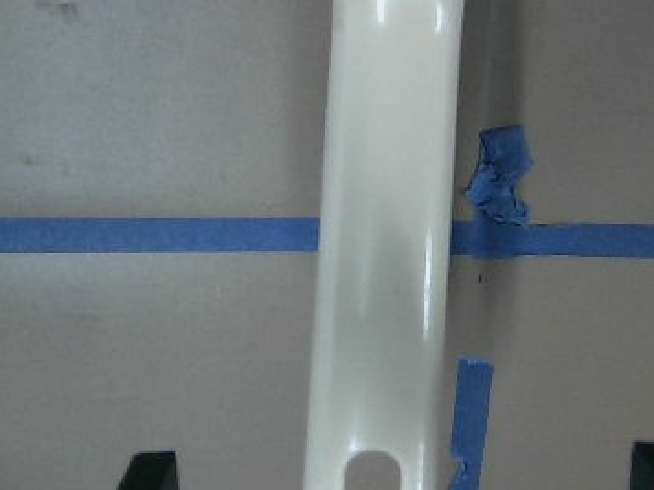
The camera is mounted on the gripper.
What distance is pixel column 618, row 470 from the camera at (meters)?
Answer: Around 0.263 m.
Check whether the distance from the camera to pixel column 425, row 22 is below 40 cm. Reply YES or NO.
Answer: YES
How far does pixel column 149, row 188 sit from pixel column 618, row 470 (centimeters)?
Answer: Best guess: 16.2 cm.
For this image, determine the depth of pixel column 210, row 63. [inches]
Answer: 8.1 in or so.
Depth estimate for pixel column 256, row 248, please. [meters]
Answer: Pixel column 256, row 248 sits about 0.229 m away.
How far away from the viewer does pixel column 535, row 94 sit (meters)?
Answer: I'd estimate 0.211 m.
